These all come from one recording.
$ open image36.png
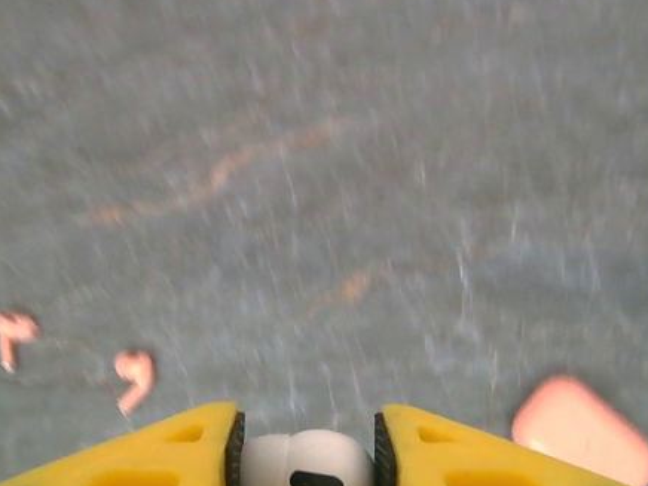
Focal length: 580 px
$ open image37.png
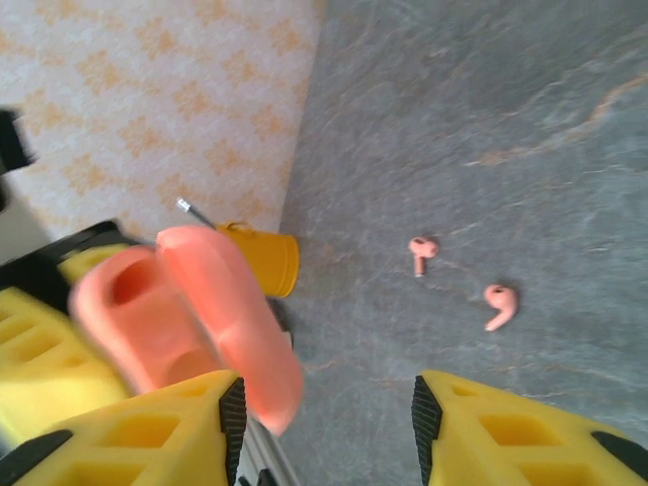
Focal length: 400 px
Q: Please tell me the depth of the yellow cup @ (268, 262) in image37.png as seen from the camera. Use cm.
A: 52.9 centimetres.
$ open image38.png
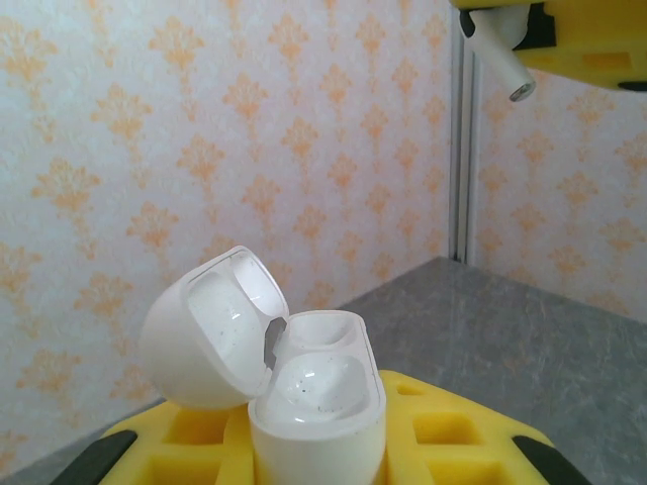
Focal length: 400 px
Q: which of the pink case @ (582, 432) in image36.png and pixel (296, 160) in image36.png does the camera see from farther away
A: Pixel (296, 160) in image36.png.
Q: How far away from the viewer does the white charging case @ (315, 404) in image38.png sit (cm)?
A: 6.5 centimetres.
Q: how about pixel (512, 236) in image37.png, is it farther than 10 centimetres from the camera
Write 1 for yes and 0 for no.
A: 1
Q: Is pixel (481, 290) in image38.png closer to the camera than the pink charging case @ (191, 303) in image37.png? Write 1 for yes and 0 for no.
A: 0
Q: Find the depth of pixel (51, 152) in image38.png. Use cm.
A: 37.9 centimetres.
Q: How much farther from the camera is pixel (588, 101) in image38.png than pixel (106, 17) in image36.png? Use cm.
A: 14.4 centimetres.
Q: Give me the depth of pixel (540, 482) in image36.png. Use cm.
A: 6.9 centimetres.
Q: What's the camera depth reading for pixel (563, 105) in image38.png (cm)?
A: 59.3 centimetres.
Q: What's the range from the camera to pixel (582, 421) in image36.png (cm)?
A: 27.8 centimetres.
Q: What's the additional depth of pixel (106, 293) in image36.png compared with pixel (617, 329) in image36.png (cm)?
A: 4.7 centimetres.
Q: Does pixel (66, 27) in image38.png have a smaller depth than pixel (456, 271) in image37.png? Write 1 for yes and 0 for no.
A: 0
